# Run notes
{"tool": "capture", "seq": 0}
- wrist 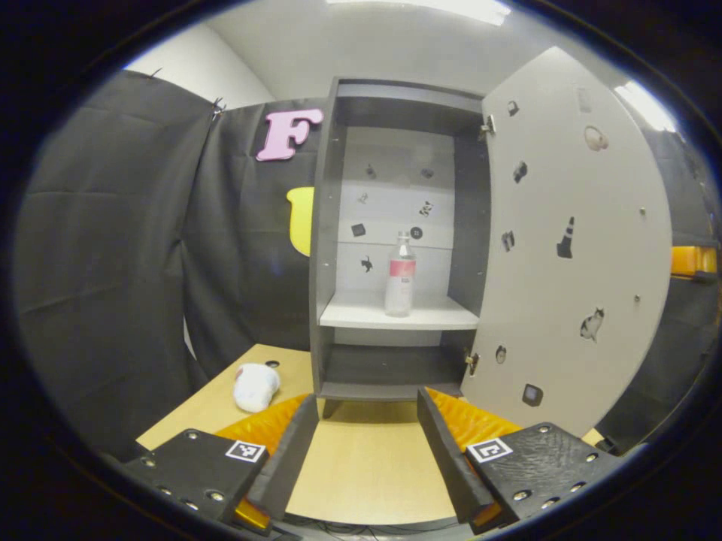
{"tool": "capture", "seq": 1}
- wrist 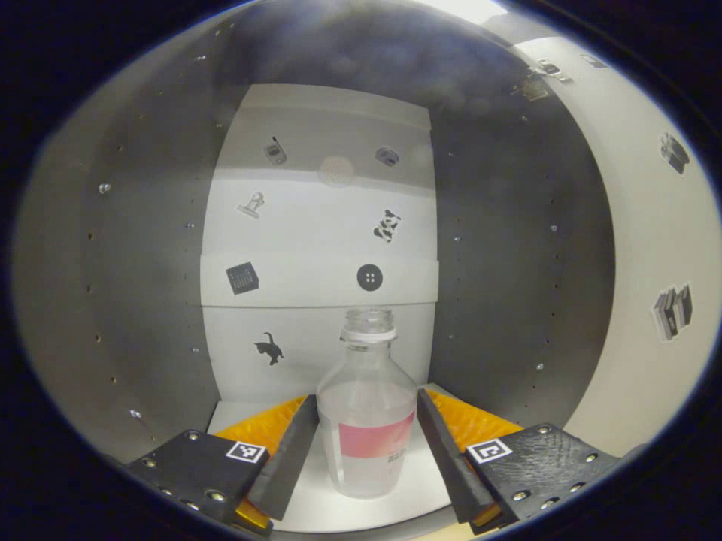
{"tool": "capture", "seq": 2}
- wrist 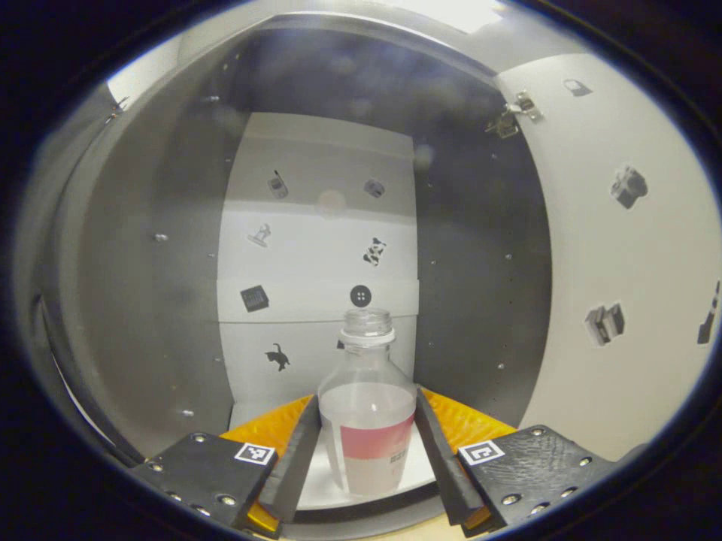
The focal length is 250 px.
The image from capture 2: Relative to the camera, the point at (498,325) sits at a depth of 0.292 m.
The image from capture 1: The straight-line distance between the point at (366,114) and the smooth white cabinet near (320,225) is 0.273 m.
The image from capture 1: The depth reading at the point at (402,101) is 0.392 m.
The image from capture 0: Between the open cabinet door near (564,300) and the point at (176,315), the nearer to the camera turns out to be the open cabinet door near (564,300).
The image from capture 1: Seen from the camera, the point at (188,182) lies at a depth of 0.208 m.
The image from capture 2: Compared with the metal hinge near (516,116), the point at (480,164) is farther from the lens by 0.093 m.
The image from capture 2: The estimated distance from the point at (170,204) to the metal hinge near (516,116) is 0.432 m.
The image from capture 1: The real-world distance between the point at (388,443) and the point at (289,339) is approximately 0.262 m.
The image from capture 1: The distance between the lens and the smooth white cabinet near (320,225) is 0.349 m.
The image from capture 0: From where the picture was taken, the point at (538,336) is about 0.289 m away.
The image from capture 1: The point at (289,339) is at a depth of 0.337 m.
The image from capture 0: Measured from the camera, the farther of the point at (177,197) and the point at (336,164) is the point at (177,197).
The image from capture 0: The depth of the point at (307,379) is 0.759 m.
